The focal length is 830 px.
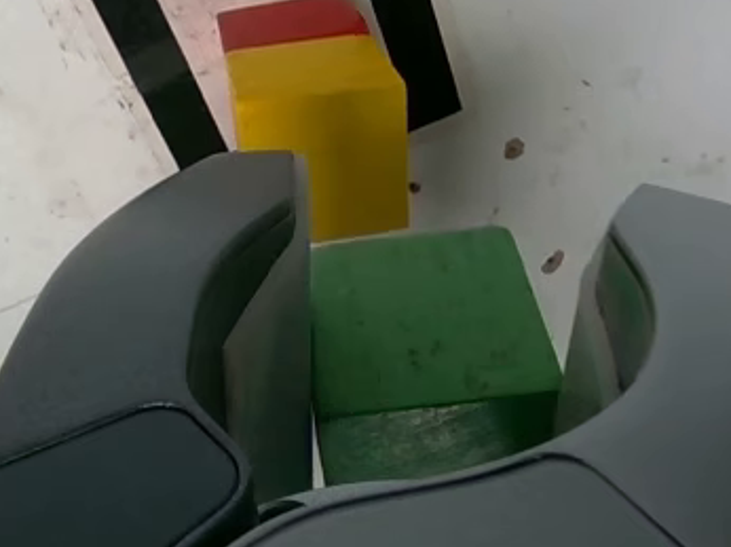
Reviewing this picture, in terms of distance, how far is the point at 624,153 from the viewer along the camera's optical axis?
0.312 m

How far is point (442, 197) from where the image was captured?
11.98 inches

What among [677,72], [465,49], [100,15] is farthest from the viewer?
[677,72]

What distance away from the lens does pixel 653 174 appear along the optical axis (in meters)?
0.320

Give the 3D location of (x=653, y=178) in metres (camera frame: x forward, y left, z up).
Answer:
(0.321, -0.107, 0.036)

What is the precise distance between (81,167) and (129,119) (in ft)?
0.078

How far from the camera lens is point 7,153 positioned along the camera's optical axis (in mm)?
258

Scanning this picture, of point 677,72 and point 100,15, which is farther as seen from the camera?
point 677,72

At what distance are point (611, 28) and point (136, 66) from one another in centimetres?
15.8

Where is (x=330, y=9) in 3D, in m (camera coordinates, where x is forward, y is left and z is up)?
(0.244, 0.011, 0.079)

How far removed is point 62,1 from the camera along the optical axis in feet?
0.781

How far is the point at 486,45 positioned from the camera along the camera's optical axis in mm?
277

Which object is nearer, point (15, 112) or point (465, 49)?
point (15, 112)

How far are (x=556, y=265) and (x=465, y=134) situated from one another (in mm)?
72

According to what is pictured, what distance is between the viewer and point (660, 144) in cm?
31.4

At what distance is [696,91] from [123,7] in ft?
0.658

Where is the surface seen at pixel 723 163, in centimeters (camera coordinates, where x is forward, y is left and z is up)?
(32.4, -13.4, 4.2)

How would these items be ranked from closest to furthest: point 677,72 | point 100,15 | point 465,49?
point 100,15 < point 465,49 < point 677,72

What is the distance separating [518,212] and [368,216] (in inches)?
4.52

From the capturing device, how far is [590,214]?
323 mm

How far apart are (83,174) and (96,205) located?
0.013 meters

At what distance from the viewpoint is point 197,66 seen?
258mm
